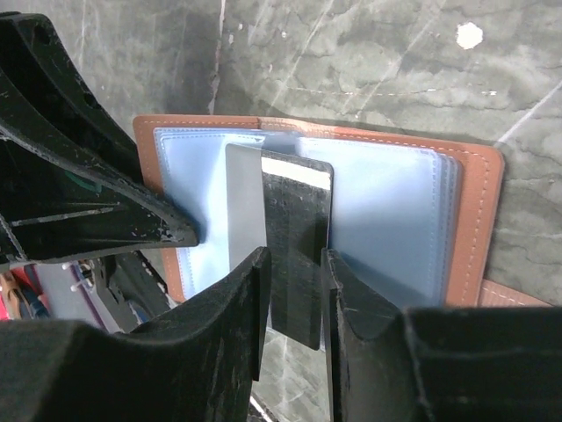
| the spot at x=26, y=211 depth from viewpoint | 18.0 centimeters |
| d(the spot at x=26, y=211, the spot at x=38, y=286) | 71.1 centimeters |
| range the spot at x=283, y=85 to the spot at x=422, y=238 | 8.6 centimeters |
| shallower of the spot at x=283, y=85 and the spot at x=400, y=35 | The spot at x=400, y=35 |
| the spot at x=442, y=187 depth | 11.2 centimeters |
| depth reading for the spot at x=493, y=27 | 9.7 centimeters |
